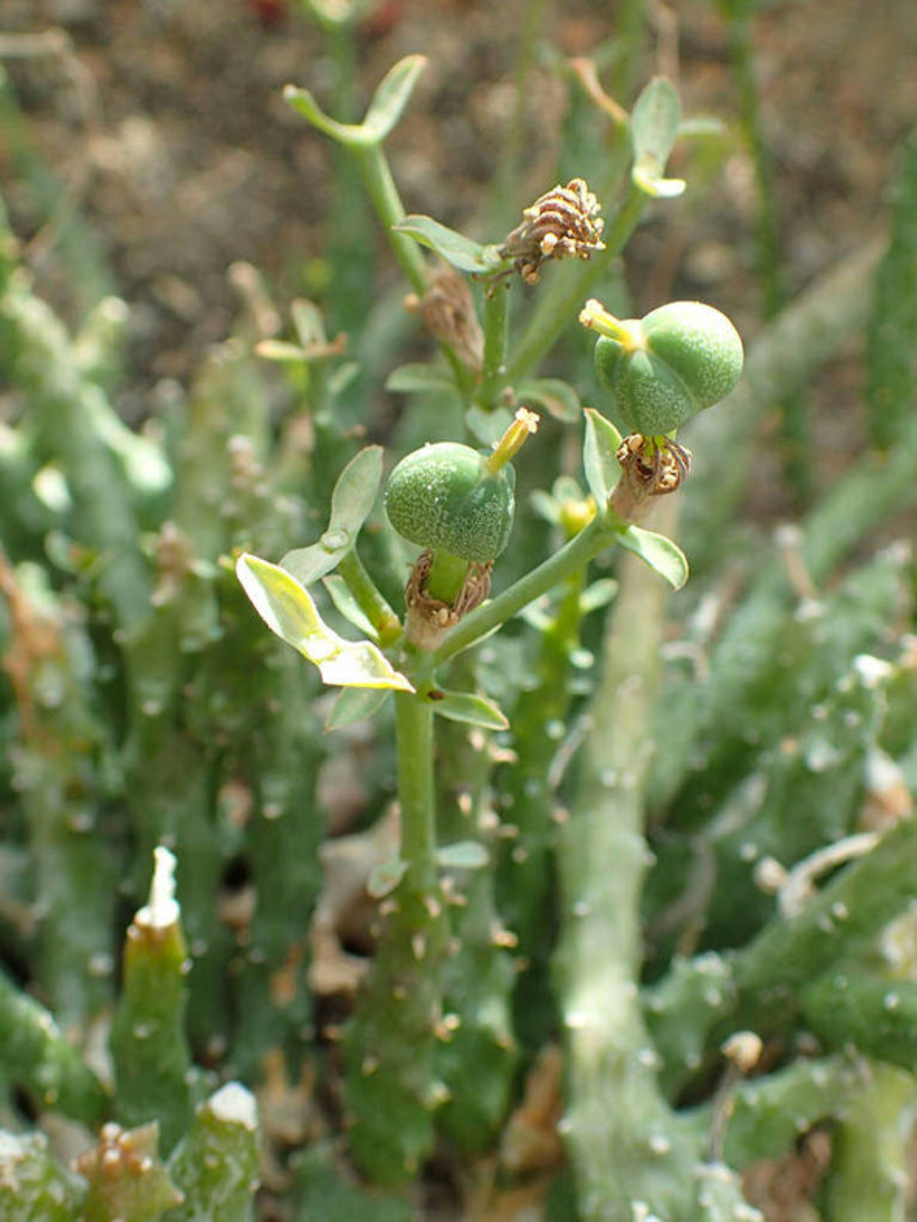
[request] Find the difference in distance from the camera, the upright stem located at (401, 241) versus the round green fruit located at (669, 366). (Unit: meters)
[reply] about 0.027 m
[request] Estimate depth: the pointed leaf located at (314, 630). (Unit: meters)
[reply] about 0.102 m
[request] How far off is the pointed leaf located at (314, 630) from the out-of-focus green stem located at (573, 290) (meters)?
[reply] about 0.034 m
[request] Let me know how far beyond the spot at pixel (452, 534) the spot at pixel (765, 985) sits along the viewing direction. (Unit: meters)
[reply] about 0.043 m
